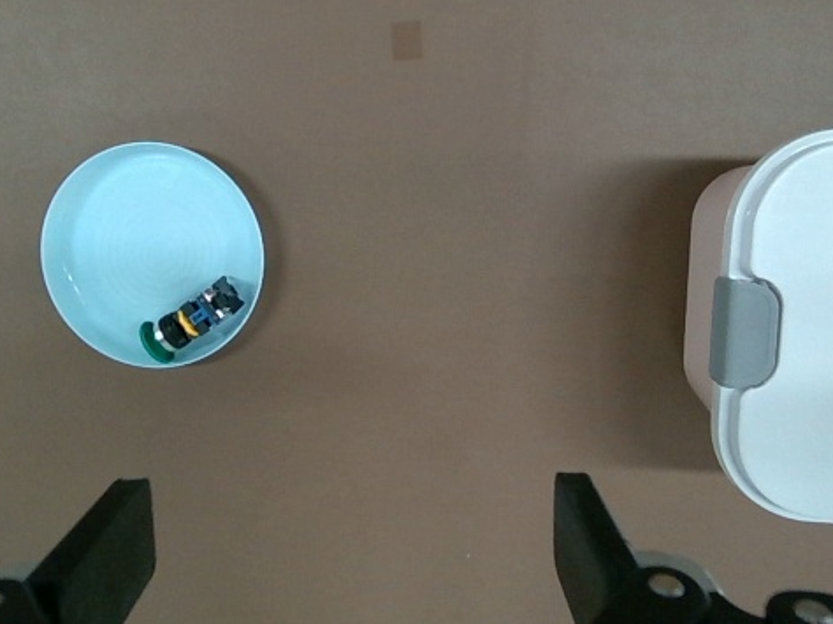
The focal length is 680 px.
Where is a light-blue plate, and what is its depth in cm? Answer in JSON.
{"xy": [146, 222], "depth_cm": 56.0}
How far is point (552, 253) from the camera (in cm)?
54.4
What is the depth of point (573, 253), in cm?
54.3
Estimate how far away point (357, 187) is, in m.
0.547
